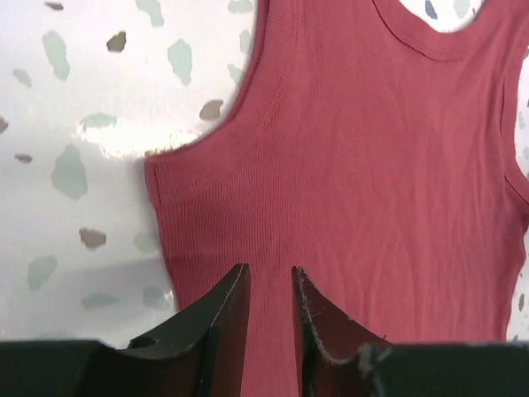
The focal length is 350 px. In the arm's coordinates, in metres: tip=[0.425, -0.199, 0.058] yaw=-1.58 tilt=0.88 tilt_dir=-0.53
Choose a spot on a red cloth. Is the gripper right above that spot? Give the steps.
Red cloth: at (359, 166)
Where the gripper would land: (231, 253)
Error right in the picture ~ 0.091 m
Error up in the picture ~ 0.049 m
Picture right, in the arm's axes = (cos(yaw), sin(yaw)) = (cos(-1.58), sin(-1.58)) = (-0.009, -1.000)
Picture up, in the arm's axes = (-sin(yaw), cos(yaw)) = (1.000, -0.009)
Move = error right * picture right + error up * picture up = 0.091 * (-0.009, -1.000) + 0.049 * (1.000, -0.009) = (0.048, -0.091) m
New position = tip + move = (0.425, -0.199) + (0.048, -0.091) = (0.473, -0.290) m
Distance to move = sqrt(0.048**2 + (-0.091)**2) = 0.103 m
Lined up (within 0.02 m)? 0.103 >= 0.02, so no
